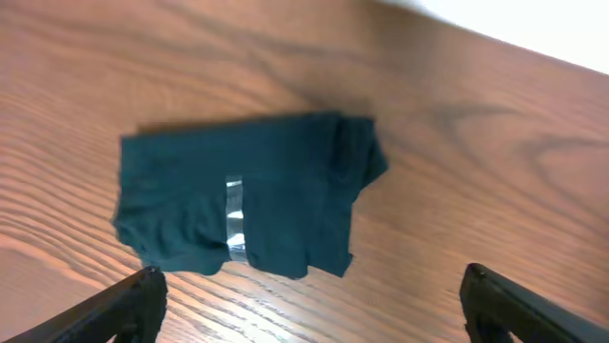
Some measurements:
**Question:** Quick sanity check: is the dark green garment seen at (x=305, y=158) closer than 5 inches to the end effector tips?
A. No
B. Yes
**Answer:** A.

